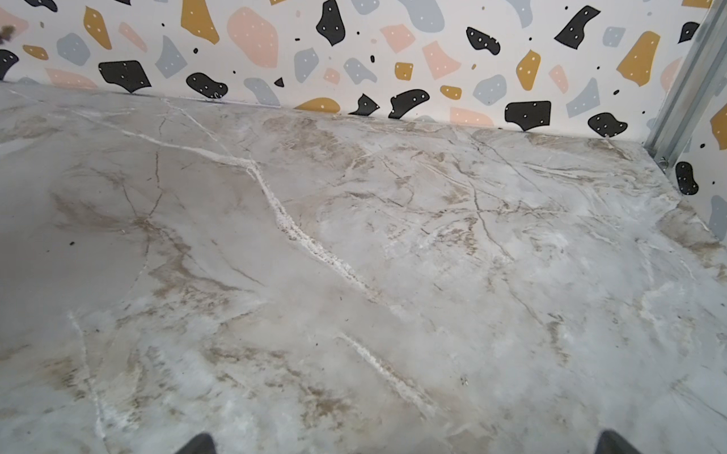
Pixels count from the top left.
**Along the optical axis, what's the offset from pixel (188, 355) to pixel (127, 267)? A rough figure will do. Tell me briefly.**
by 50 mm

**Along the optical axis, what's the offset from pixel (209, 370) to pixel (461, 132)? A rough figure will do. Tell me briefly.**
by 208 mm

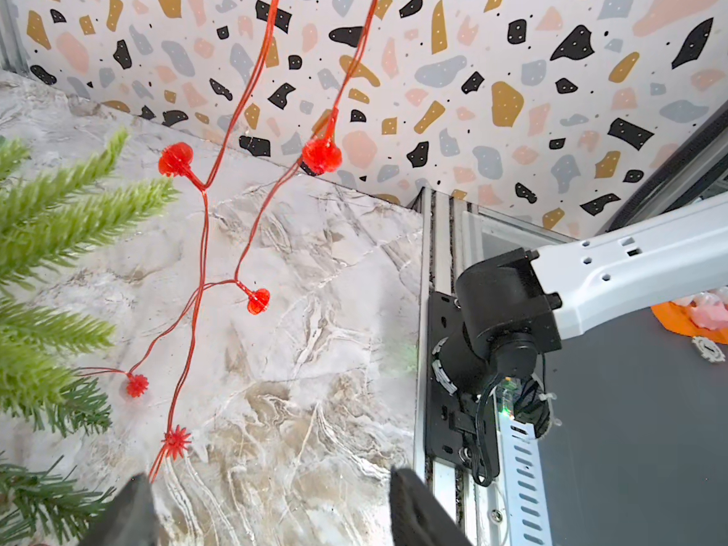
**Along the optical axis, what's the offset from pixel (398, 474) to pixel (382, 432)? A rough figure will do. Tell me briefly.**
by 330 mm

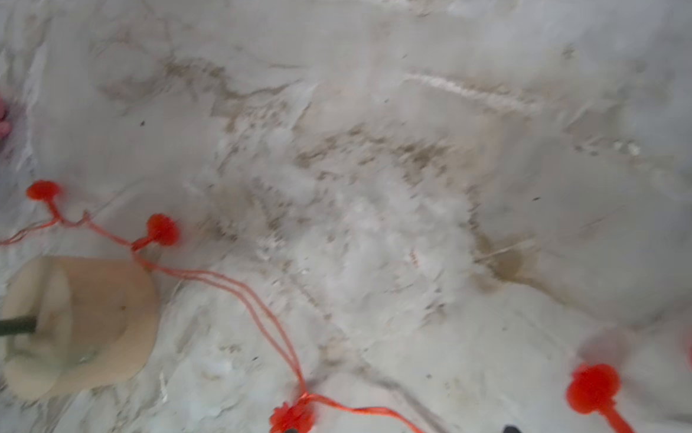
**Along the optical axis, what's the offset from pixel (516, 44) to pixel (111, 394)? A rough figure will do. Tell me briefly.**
by 111 mm

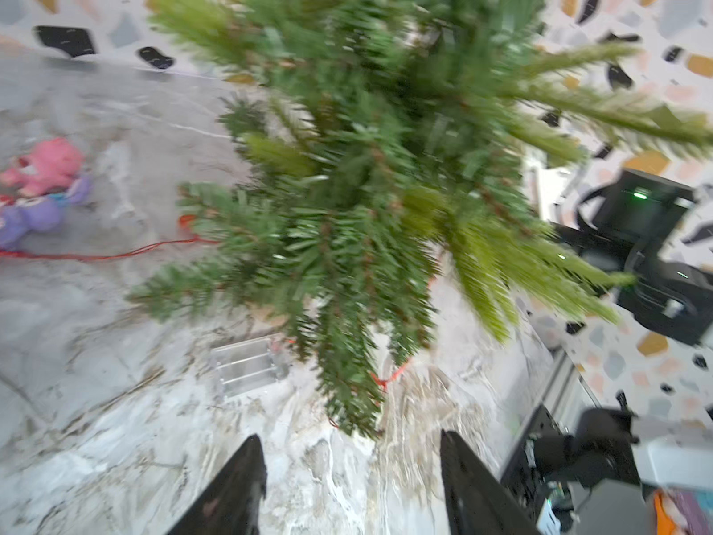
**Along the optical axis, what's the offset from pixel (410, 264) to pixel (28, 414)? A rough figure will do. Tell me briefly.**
by 55 mm

